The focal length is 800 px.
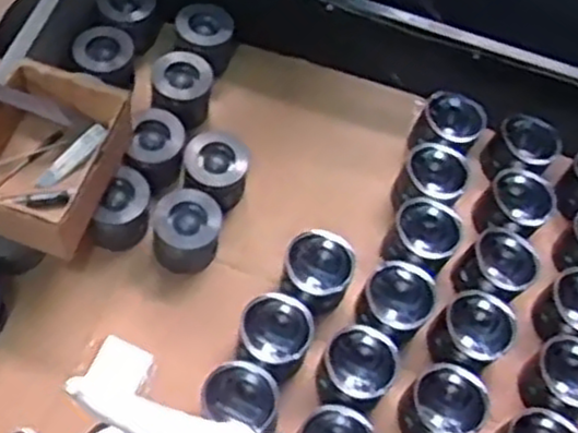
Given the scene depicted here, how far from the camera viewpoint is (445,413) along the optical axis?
93.6cm

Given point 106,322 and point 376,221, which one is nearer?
point 106,322

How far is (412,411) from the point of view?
3.032 ft

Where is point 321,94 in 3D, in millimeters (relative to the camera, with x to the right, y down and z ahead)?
(48, -181, 1183)

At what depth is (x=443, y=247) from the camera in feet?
3.40

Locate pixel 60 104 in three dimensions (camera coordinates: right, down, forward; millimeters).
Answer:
(-282, -139, 970)

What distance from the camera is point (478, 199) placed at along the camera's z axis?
1093 millimetres

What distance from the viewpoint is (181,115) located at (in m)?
1.09

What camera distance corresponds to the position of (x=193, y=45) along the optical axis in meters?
1.12

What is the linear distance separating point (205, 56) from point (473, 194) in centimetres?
41.4

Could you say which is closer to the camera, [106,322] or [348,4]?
[106,322]

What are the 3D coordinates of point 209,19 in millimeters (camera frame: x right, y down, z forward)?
(-115, -286, 1144)

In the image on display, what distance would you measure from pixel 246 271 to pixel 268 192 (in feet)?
0.39

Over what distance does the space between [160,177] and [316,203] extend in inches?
8.83

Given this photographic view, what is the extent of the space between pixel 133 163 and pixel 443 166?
1.323 feet

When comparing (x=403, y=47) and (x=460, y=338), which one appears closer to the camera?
(x=460, y=338)

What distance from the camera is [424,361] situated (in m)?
0.97

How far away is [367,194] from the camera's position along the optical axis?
1.14m

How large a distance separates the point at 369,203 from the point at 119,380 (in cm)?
42.1

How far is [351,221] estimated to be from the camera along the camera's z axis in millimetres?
1111

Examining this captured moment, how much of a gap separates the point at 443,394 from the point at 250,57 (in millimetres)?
555
